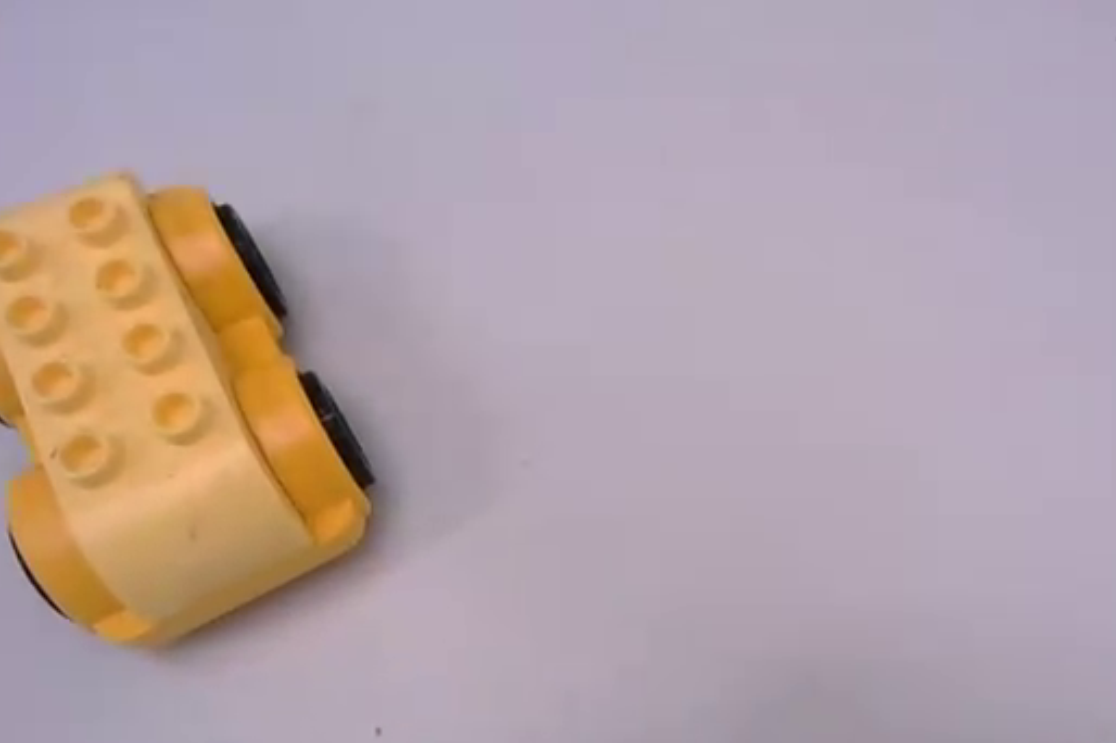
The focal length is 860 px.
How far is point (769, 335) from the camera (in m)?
0.206
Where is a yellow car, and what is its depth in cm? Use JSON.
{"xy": [150, 405], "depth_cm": 14.6}
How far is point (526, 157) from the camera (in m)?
0.221
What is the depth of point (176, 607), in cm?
15.2
